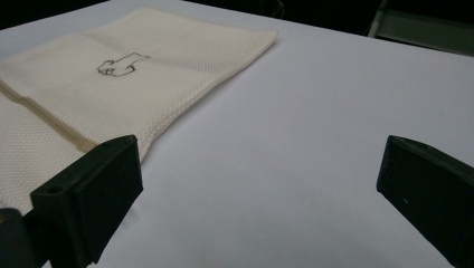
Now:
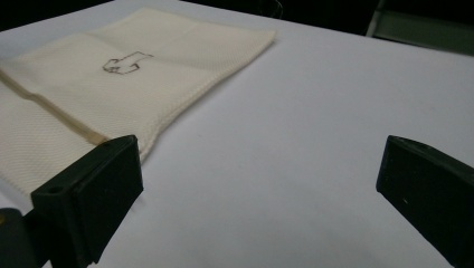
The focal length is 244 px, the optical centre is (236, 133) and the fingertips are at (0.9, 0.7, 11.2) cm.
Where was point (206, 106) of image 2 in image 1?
[204, 110]
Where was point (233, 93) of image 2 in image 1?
[232, 96]
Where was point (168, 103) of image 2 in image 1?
[164, 107]
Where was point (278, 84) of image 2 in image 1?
[280, 87]
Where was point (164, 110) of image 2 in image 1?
[159, 115]
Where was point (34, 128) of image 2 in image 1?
[22, 135]
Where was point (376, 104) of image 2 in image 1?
[380, 107]
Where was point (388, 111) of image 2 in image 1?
[393, 114]
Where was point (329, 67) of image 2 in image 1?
[332, 69]
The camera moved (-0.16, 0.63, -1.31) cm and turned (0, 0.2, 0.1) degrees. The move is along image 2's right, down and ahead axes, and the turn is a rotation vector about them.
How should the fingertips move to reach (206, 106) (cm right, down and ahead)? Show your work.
Same point in image 1: (204, 110)
Lens distortion: small
With the camera's turn undone = (204, 110) rotated by (0, -0.2, -0.1) degrees = (203, 110)
Parallax in y = 110 - 106 = 4 px, too small to triangulate
Depth by eye ~ 26.5 cm
Right of the camera = (x - centre x) * depth / focal length = (206 - 236) * 26.5 / 244 = -3.3 cm
Down from the camera = (y - centre y) * depth / focal length = (106 - 133) * 26.5 / 244 = -2.9 cm
Offset = (right, down, depth) - fingertips = (-3.3, -2.9, 26.5) - (0.9, 0.7, 11.2) = (-4.2, -3.6, 15.3) cm
Would the fingertips close on that exact spot? no
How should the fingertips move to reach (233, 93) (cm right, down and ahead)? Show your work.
Same point in image 1: (232, 96)
Lens distortion: small
With the camera's turn undone = (232, 96) rotated by (0, -0.2, -0.1) degrees = (231, 96)
Parallax in y = 96 - 93 = 3 px, too small to triangulate
Depth by eye ~ 28.3 cm
Right of the camera = (x - centre x) * depth / focal length = (233 - 236) * 28.3 / 244 = -0.3 cm
Down from the camera = (y - centre y) * depth / focal length = (93 - 133) * 28.3 / 244 = -4.6 cm
Offset = (right, down, depth) - fingertips = (-0.3, -4.6, 28.3) - (0.9, 0.7, 11.2) = (-1.2, -5.3, 17.1) cm
Would the fingertips close on that exact spot? no
